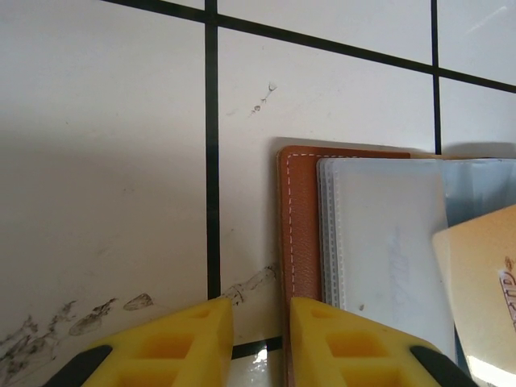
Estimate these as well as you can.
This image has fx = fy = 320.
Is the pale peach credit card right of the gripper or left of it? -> Right.
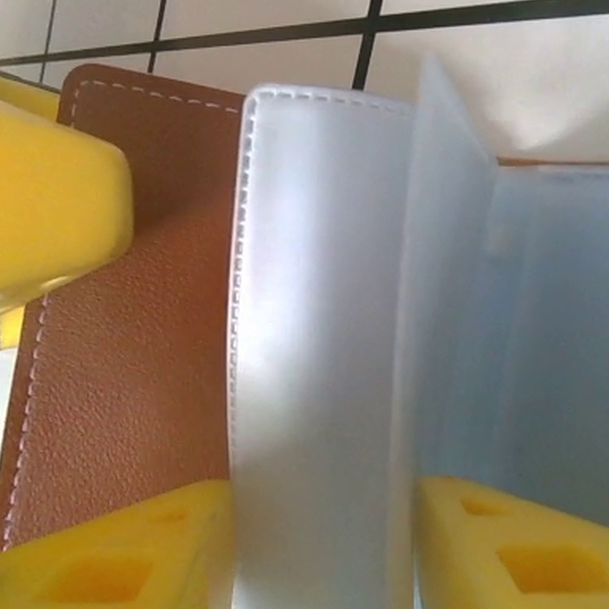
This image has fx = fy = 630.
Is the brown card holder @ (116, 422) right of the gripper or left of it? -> Left.
